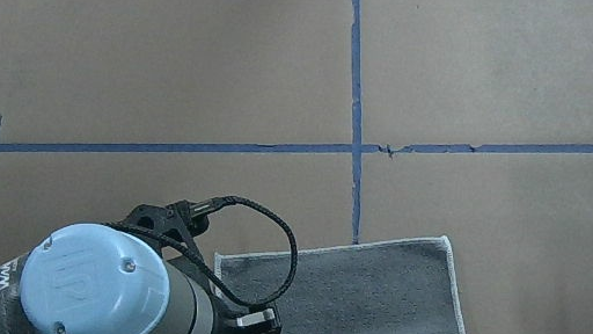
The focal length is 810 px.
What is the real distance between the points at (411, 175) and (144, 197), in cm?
29.1
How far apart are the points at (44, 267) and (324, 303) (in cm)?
37.9
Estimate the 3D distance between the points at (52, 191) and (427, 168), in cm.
40.7
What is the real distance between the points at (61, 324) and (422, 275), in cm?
43.6
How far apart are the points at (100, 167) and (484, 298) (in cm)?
44.0
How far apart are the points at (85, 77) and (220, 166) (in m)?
0.196
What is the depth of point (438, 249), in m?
0.848
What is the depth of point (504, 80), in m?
0.931
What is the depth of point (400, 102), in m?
0.919
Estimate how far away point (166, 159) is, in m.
0.892
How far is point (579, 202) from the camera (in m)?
0.880
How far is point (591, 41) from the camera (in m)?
0.947
